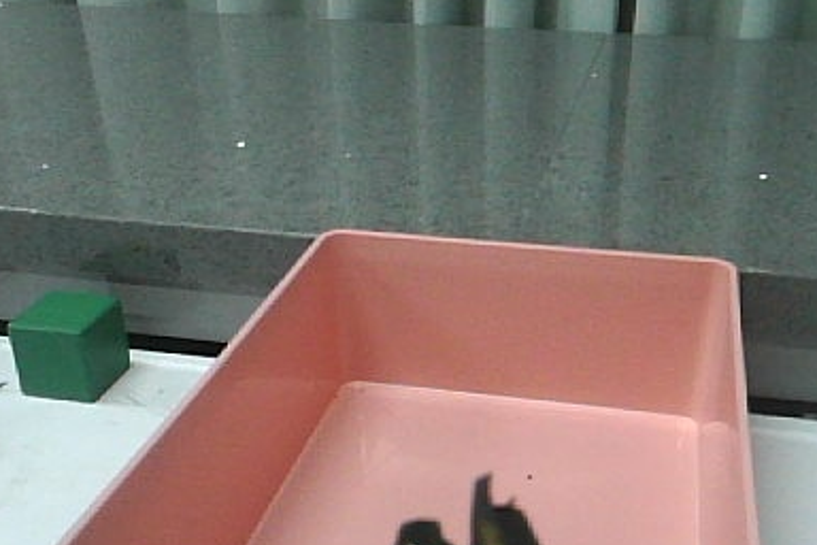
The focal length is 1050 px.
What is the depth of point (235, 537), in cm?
49.9
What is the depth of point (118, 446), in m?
0.600
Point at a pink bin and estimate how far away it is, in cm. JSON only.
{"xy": [407, 367], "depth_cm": 63.8}
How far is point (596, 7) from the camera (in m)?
1.168
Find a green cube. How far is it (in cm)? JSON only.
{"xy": [67, 339], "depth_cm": 62.2}
